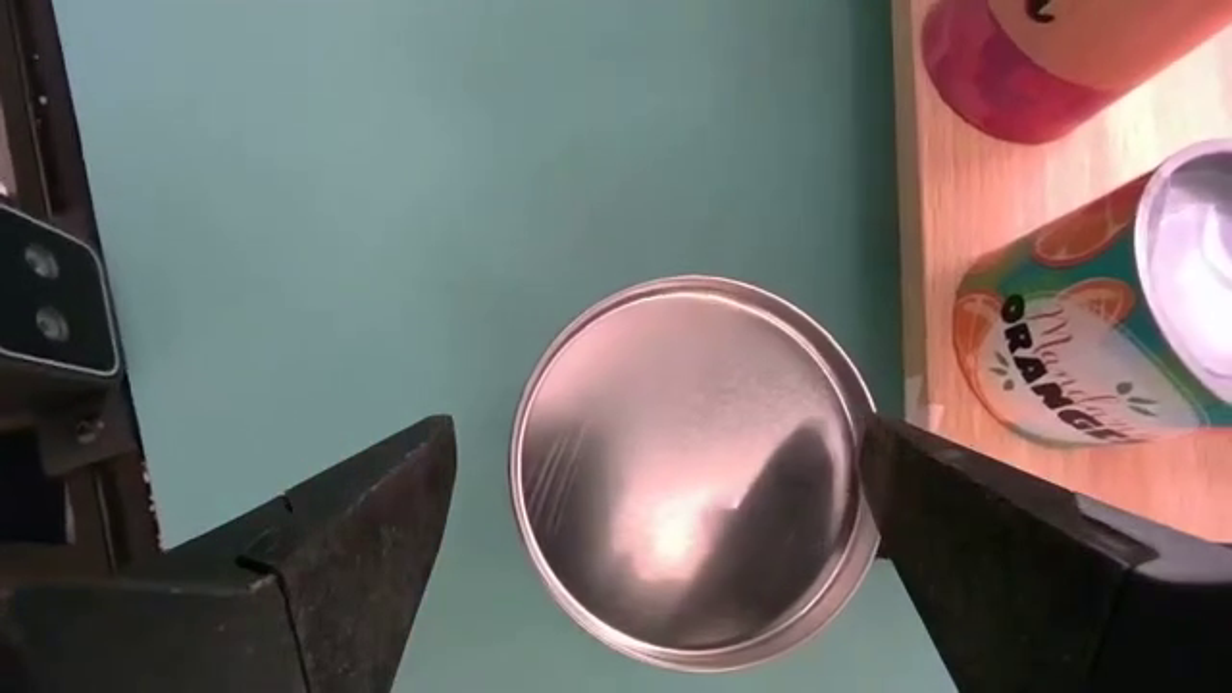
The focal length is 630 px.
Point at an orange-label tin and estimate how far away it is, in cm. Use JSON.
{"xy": [1098, 307], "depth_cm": 13.7}
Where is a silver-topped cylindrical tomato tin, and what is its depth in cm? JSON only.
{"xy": [688, 472], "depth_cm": 11.6}
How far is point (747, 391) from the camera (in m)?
0.117
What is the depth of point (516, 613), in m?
0.189
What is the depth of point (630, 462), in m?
0.114
